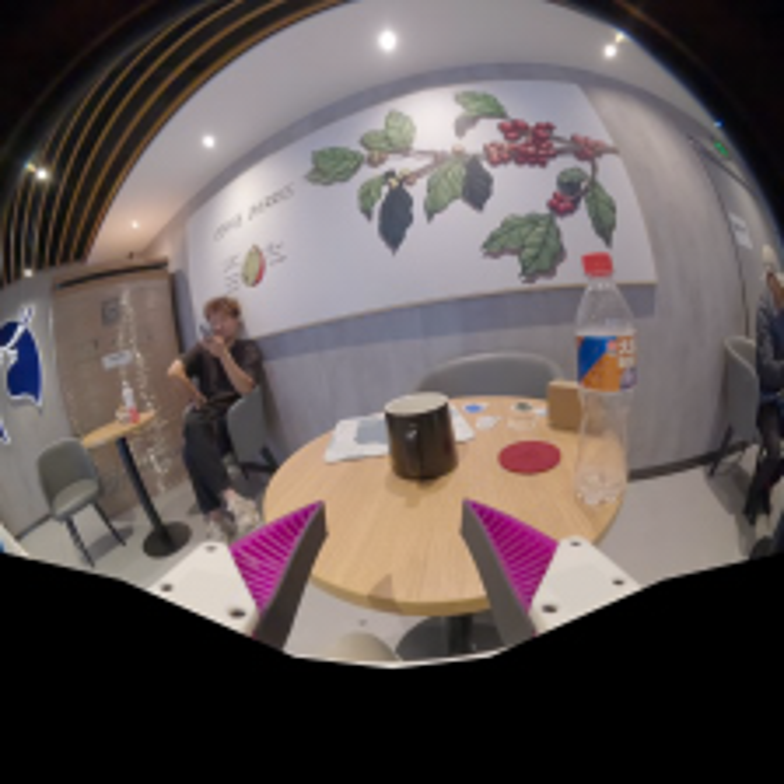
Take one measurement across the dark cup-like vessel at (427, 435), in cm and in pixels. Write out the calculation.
Actual size ≈ 8.5 cm
Endpoints: (391, 440), (453, 432)
Size in pixels = √((453 − 391)² + (440 − 432)²) = 63 px
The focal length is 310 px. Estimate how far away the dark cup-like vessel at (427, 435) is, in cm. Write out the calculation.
Distance from the camera = focal length × actual size ÷ size in pixels = 310 × 8.5 ÷ 63 = 41.8 cm
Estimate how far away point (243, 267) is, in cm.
169.7
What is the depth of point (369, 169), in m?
1.236
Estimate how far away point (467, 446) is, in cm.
48.3
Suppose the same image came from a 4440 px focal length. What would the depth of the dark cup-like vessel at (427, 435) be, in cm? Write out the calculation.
Distance from the camera = focal length × actual size ÷ size in pixels = 4440 × 8.5 ÷ 63 = 599.0 cm
